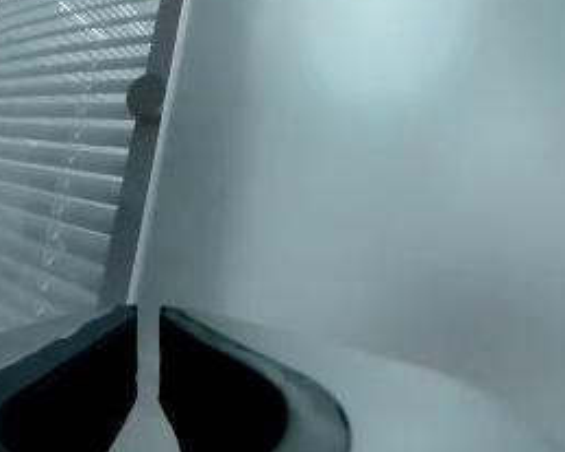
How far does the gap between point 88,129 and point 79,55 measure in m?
0.08

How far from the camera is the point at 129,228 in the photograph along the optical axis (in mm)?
193

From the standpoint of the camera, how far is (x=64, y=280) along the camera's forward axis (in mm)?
214

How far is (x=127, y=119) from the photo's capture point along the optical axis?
0.681 feet

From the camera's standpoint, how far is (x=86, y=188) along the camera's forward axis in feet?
0.70

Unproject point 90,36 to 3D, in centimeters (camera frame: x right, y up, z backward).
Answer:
(-15.9, 16.4, -21.7)

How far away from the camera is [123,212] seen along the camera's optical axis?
0.640ft

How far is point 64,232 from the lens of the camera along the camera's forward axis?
215 mm

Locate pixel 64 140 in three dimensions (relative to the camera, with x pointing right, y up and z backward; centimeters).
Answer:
(-17.3, 6.4, -21.8)

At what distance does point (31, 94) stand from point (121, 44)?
0.11m

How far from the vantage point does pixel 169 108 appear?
189 mm

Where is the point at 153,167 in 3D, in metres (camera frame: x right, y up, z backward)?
(-0.078, 0.035, -0.190)

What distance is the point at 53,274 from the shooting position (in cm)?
21.5

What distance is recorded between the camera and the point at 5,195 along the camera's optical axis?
0.737 feet

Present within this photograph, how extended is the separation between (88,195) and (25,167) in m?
0.09
